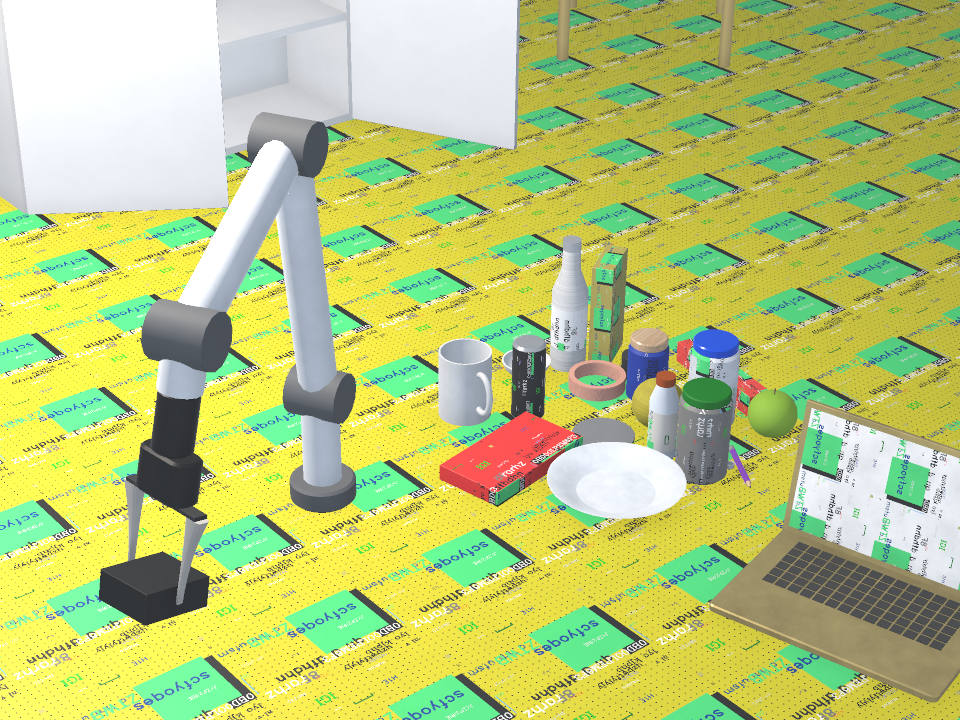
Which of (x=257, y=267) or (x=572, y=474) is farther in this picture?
(x=257, y=267)

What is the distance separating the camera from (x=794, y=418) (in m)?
2.859

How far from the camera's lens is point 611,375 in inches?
119.70

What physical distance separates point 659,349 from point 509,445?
0.302 m

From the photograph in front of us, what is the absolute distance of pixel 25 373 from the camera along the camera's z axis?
3.036 meters

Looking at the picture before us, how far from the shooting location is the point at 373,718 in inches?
90.56

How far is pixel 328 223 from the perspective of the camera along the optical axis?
3.549 m

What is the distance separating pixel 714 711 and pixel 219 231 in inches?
34.01

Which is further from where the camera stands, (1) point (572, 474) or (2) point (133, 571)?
(1) point (572, 474)

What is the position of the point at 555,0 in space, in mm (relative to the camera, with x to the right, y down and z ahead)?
(194, -924, 4719)

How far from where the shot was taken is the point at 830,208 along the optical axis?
363.4 cm

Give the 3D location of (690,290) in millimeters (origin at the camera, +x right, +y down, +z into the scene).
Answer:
(381, -126, 3321)

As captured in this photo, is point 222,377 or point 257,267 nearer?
point 222,377

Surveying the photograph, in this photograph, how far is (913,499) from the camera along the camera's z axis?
8.261 feet

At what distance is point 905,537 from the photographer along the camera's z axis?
2539 millimetres

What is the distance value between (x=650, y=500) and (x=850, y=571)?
32.2cm

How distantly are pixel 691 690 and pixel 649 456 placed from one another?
525mm
